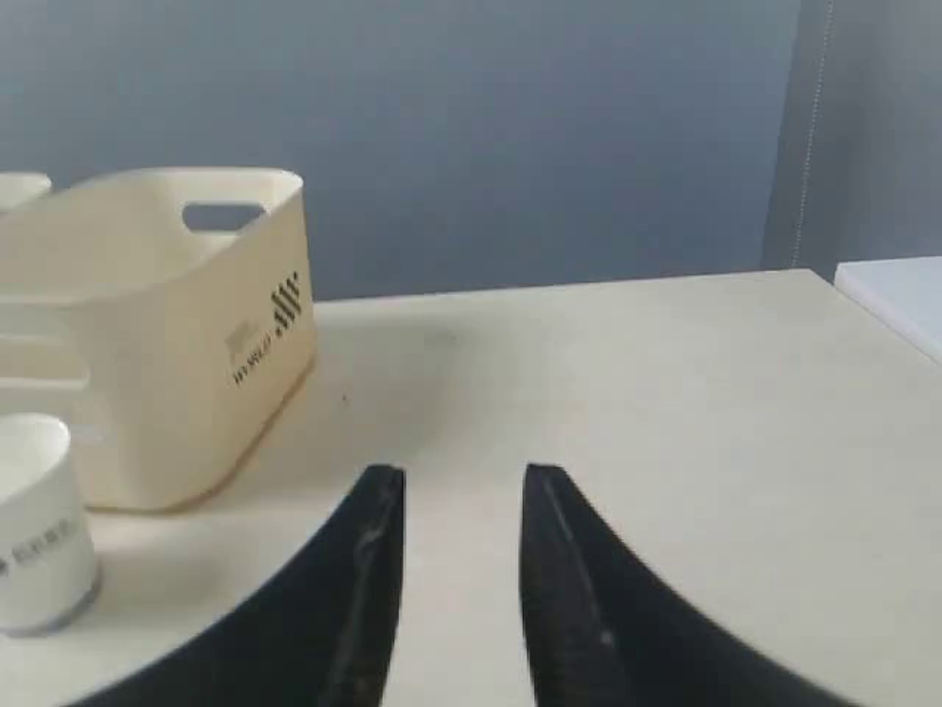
lateral and vertical gripper move to the paper cup located at (43, 522) (centimetres; positive means right and up) ... -20, -14
the paper cup located at (43, 522) along-axis offset from fingertips (centimetres) ... 19
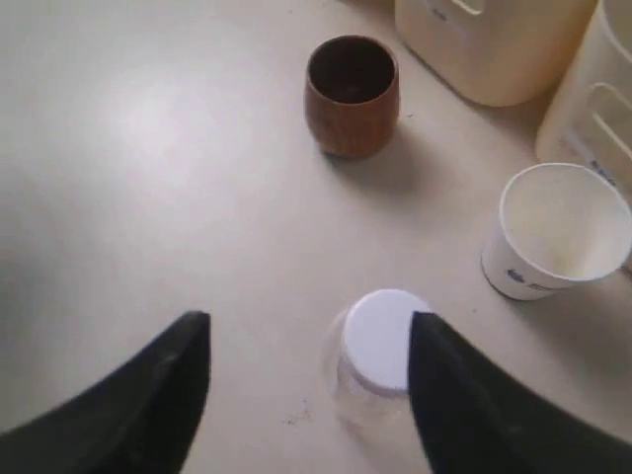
lateral and vertical gripper move to the wooden cup located at (353, 95) (centimetres; count right and up as positive) ... 4, 3
the wooden cup located at (353, 95) along-axis offset from fingertips (centimetres) ... 31
